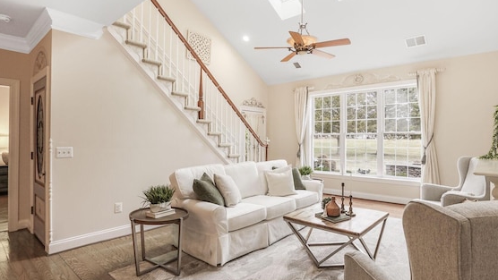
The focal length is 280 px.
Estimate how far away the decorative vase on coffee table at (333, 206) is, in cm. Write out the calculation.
Opposite edges: (333, 196), (333, 217)
Actual size ≈ 22.2 cm
Size in the image = 217 − 196 = 21 px
Distance from the camera = focal length × actual size ÷ size in the image = 280 × 22.2 ÷ 21 = 296.0 cm
